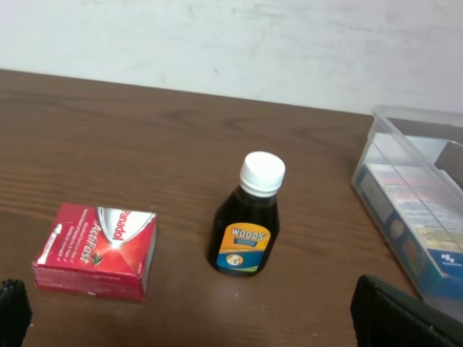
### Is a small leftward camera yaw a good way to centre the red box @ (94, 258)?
yes

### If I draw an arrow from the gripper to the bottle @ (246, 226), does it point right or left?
right

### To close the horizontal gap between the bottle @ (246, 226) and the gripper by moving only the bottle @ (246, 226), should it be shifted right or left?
left

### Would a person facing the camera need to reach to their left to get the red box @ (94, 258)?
no

